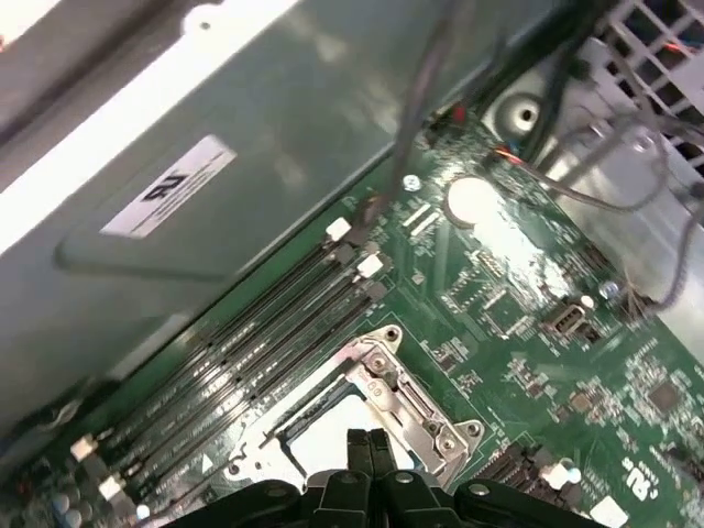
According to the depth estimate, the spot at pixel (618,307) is 7.6 inches from the camera.
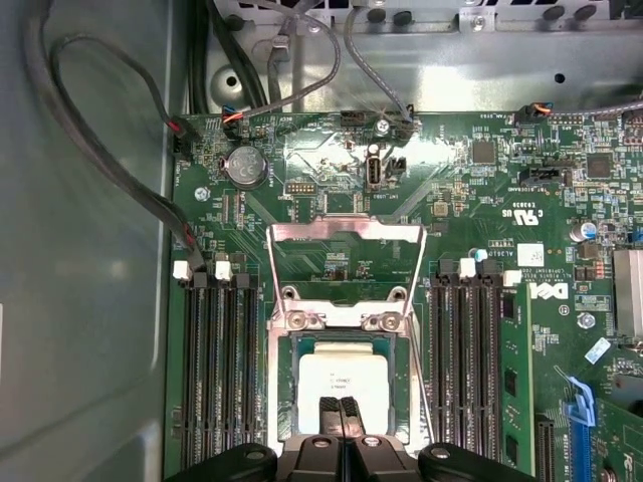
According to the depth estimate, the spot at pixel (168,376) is 7.9 inches from the camera.
